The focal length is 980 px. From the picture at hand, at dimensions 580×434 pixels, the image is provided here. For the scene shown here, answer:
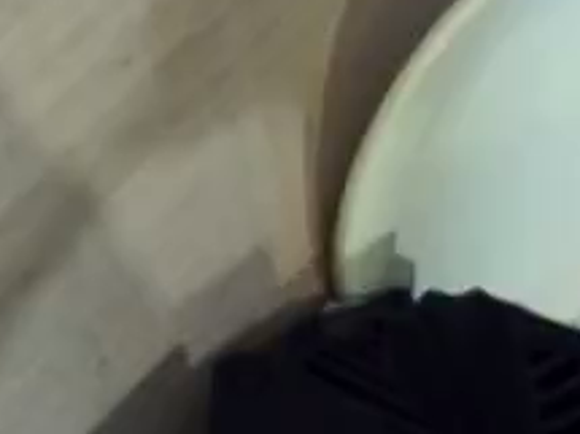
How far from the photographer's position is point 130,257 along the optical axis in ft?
0.458

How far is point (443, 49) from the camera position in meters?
0.185

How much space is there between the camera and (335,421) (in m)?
0.150

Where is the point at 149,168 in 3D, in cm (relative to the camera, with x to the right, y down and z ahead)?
(-2.0, -0.7, 14.0)

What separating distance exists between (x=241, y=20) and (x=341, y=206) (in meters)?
0.048

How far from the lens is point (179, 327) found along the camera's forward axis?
0.152 meters

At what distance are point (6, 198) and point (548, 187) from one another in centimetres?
12.6

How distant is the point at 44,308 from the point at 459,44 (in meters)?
0.095

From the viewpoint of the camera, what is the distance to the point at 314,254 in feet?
0.607

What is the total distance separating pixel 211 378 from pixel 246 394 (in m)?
0.014

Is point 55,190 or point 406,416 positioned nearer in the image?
point 55,190

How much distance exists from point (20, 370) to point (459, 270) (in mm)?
107

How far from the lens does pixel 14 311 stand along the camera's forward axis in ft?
0.396

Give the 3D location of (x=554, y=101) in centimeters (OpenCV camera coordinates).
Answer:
(5.1, -2.2, 19.8)

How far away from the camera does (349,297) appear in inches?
7.46

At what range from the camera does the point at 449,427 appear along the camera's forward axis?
154mm

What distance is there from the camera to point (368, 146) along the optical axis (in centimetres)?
18.1

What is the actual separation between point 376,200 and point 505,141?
2.9 cm

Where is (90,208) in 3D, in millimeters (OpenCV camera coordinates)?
(-27, -1, 130)
